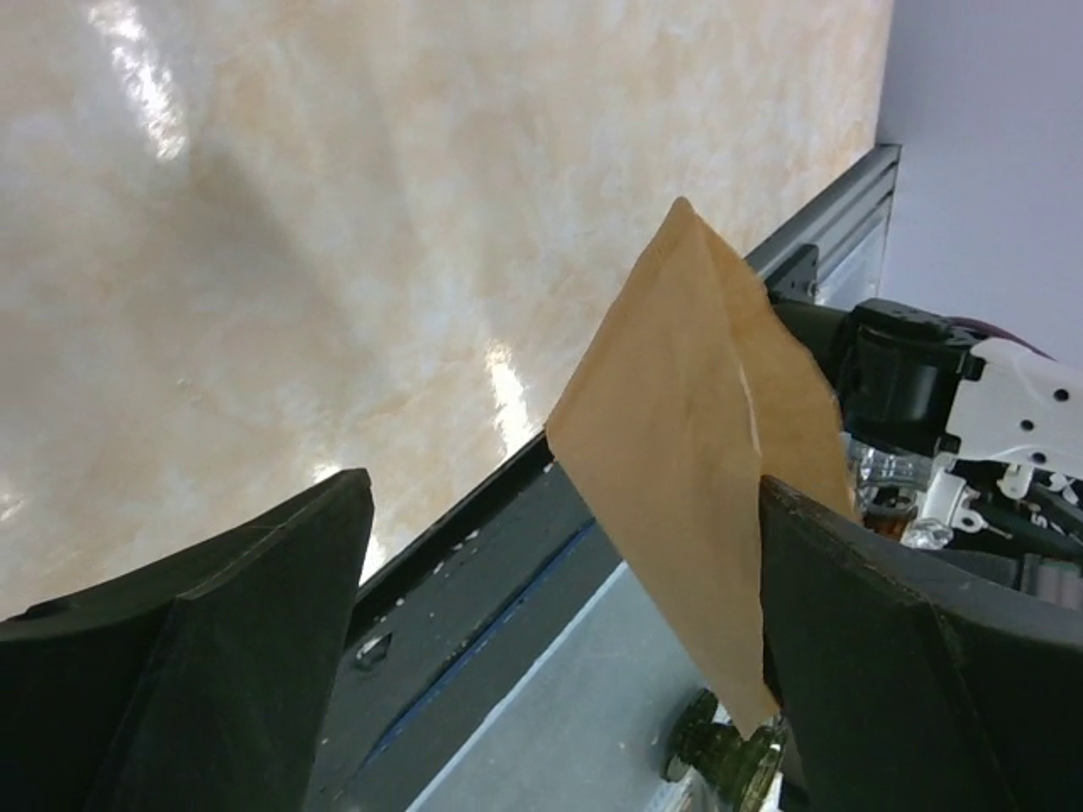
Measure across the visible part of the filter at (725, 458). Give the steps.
Real span ≈ 6.7 cm
Edge pixels: (610, 537), (829, 388)
Span in pixels = √((829 − 610)² + (537 − 388)²) = 265 px
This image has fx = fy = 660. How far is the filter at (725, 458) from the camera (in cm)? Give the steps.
Depth = focal length × real span ÷ span in pixels = 660 × 6.7 ÷ 265 = 16.7 cm
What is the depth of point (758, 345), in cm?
15.5
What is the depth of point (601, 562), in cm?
40.7
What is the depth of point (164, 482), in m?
0.192
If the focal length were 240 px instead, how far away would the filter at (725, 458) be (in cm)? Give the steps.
Depth = focal length × real span ÷ span in pixels = 240 × 6.7 ÷ 265 = 6.1 cm
